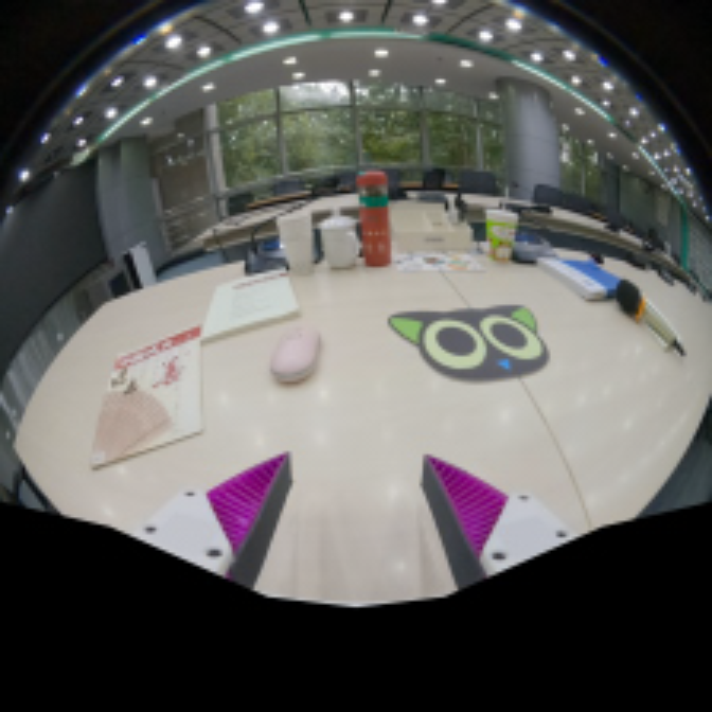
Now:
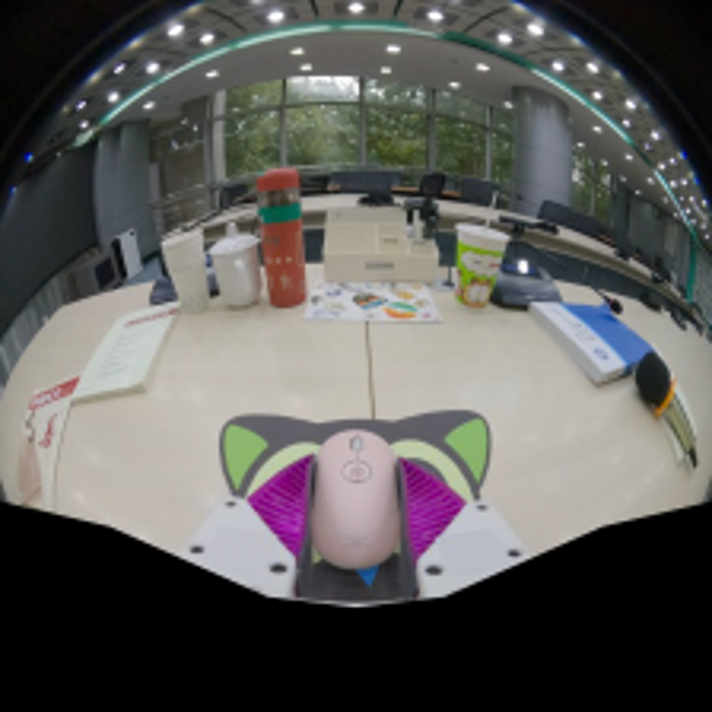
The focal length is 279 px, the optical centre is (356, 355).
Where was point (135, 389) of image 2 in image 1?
[290, 315]
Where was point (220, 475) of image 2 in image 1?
[399, 340]
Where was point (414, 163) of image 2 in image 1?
[406, 158]
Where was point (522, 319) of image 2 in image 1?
[533, 269]
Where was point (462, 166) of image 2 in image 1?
[453, 157]
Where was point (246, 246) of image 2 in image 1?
[351, 223]
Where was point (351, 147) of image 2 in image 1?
[342, 148]
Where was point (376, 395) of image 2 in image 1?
[468, 300]
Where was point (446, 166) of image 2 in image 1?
[437, 159]
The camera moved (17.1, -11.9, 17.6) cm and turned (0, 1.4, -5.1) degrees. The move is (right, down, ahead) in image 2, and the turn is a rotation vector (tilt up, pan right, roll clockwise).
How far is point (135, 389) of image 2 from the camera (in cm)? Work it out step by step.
Match in image 1: (290, 315)
Lens distortion: too large to triangulate
Depth by eye ≈ 27.1 cm
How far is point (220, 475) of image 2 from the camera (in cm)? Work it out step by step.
Match in image 1: (399, 340)
Lens distortion: too large to triangulate
Depth by eye ≈ 20.5 cm
